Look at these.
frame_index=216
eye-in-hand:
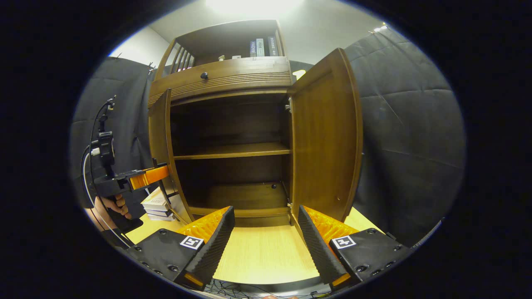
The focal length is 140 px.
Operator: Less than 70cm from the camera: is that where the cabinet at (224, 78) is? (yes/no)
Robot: yes
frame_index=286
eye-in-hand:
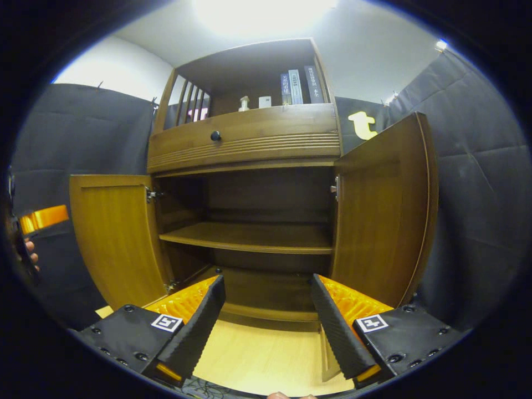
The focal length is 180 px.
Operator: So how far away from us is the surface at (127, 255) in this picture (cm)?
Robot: about 36.1cm
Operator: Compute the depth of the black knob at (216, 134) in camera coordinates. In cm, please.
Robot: about 38.9cm
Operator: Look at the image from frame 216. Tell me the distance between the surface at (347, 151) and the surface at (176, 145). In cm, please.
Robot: about 68.3cm
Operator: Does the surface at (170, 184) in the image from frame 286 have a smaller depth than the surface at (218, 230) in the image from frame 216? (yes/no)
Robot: no
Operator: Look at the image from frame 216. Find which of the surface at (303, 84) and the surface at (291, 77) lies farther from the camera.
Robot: the surface at (291, 77)
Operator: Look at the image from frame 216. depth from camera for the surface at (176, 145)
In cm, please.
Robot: about 54.8cm
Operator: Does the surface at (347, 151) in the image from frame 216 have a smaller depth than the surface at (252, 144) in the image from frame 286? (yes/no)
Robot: yes
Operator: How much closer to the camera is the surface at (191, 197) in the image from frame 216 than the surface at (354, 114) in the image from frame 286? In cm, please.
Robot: 43.7cm
